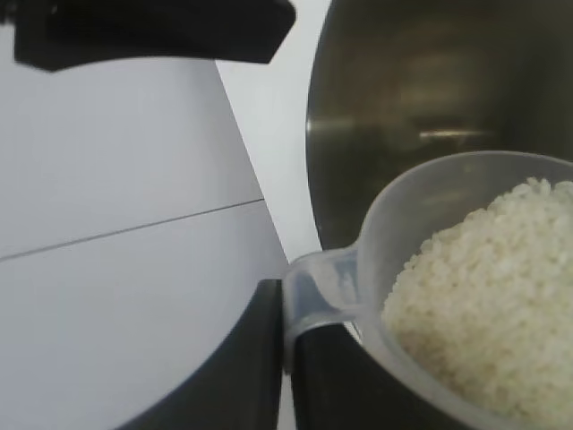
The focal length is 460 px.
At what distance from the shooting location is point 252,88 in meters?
0.454

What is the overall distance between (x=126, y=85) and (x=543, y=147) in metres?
0.497

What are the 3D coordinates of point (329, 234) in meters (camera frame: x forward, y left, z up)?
(0.211, -0.017, -0.014)

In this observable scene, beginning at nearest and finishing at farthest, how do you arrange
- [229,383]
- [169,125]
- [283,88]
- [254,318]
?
[229,383] → [254,318] → [283,88] → [169,125]

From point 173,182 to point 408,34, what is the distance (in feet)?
1.329

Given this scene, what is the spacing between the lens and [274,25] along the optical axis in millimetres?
134

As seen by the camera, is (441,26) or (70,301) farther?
(70,301)

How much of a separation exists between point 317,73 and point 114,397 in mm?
388

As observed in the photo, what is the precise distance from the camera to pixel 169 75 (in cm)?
59.8

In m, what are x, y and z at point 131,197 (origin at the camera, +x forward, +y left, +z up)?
(0.522, 0.181, 0.006)

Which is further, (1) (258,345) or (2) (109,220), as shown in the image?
(2) (109,220)

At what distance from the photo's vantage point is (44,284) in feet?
1.498

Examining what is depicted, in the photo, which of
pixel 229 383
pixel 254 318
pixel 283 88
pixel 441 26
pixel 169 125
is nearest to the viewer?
pixel 229 383

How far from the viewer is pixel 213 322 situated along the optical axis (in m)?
0.503

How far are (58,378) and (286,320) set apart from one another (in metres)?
0.413

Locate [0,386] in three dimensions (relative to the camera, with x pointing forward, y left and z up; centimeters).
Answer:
(41.2, 25.8, -16.2)

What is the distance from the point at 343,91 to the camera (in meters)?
0.196

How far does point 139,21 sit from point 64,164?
0.435 m

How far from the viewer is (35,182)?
490 millimetres

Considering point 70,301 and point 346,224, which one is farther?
point 70,301

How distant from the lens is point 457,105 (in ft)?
0.686

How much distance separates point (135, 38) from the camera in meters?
0.127

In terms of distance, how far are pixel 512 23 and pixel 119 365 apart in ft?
1.427
